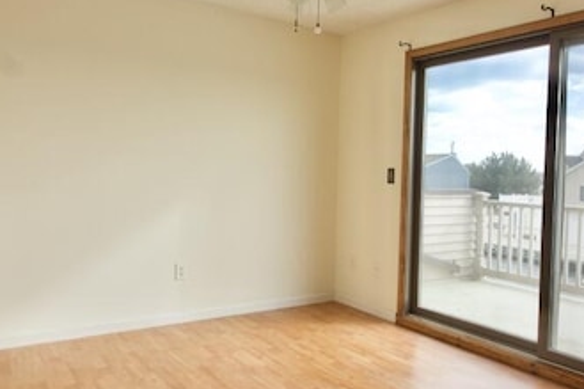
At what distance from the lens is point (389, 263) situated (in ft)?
15.0

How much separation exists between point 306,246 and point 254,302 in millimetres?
712

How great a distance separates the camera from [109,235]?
4086 millimetres

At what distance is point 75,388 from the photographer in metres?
3.11

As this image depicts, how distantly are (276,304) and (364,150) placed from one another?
5.29ft

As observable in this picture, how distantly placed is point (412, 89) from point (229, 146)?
159 cm

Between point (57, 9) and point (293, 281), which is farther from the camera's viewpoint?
point (293, 281)

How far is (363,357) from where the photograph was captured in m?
3.61

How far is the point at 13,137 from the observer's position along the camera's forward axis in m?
3.74

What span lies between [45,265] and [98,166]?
774mm

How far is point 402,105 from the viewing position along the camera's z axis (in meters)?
4.46

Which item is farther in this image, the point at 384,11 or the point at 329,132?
the point at 329,132

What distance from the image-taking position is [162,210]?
4.30 meters

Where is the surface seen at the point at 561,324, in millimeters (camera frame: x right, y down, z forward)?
(1768, 848, 3368)

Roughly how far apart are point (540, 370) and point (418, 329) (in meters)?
1.10

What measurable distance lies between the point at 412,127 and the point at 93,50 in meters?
2.47

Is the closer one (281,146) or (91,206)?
(91,206)

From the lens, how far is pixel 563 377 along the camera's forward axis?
3.14m

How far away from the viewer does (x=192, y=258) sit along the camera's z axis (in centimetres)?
446

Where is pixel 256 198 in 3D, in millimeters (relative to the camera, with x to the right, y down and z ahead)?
(-292, 34, 4757)

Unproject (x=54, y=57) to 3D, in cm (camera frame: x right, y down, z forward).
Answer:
(-160, -93, 385)
